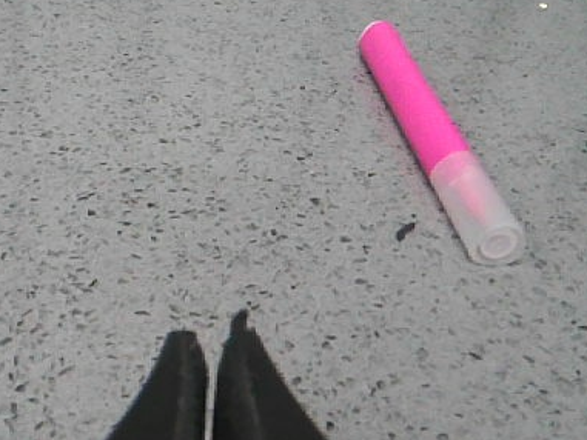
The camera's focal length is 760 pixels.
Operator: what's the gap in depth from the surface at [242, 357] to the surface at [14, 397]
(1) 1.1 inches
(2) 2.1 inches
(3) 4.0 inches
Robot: 2
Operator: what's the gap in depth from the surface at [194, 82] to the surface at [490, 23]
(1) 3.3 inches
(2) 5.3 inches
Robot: 1
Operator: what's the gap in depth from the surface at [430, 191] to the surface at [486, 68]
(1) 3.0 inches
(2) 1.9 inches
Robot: 1
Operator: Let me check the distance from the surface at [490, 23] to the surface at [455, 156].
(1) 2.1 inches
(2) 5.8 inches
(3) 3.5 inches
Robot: 2
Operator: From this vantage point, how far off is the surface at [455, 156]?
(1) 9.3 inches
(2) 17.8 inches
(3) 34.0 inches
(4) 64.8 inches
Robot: 1
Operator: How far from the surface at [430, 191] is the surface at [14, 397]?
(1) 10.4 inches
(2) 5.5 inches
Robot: 2
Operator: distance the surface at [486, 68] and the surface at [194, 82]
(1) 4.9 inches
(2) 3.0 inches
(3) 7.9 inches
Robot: 1
